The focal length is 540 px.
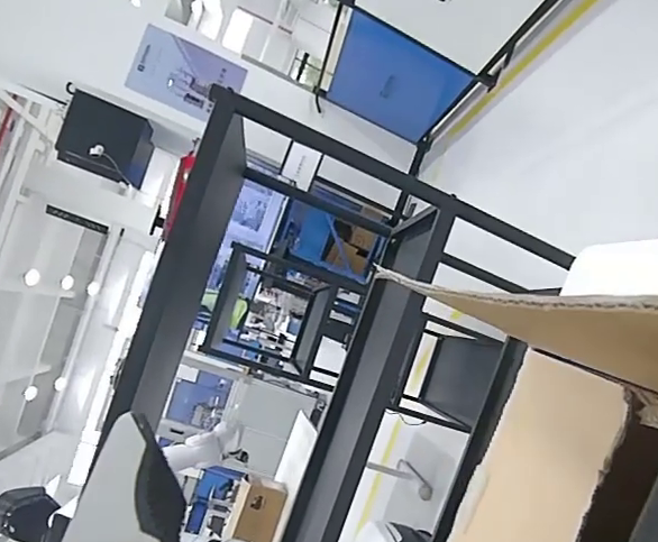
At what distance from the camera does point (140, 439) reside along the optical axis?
0.108m

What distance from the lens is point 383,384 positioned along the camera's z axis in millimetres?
780

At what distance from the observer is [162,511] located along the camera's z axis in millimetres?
98

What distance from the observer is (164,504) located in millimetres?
100

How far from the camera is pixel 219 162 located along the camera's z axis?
0.791 metres

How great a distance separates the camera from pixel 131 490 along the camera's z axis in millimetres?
96

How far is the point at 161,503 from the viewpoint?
0.099 metres

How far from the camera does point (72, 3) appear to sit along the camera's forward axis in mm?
3802
